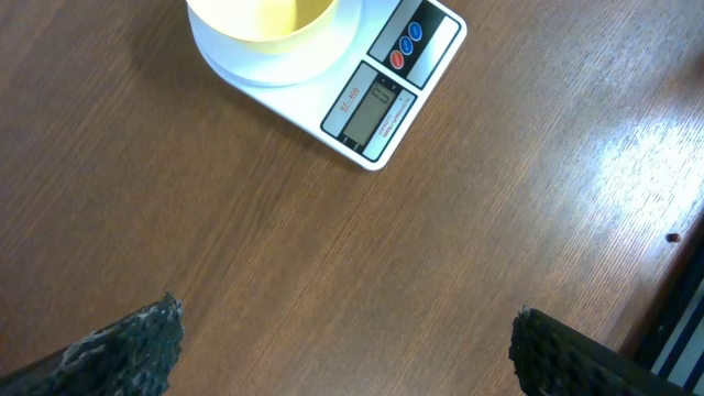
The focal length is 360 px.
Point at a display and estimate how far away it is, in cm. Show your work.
Pixel: (380, 99)
Edges: (353, 139), (386, 88)
Apparent size = sqrt((386 - 353)^2 + (139 - 88)^2) = 61 px
Actual size: about 5.1 cm
Depth = focal length * actual size / apparent size = 360 * 5.1 / 61 = 30.1 cm
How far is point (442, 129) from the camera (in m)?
0.31
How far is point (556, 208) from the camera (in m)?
0.30
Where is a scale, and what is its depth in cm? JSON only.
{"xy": [348, 86], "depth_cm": 29.3}
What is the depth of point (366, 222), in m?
0.31
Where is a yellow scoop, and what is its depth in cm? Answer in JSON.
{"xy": [272, 25], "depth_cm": 25.4}
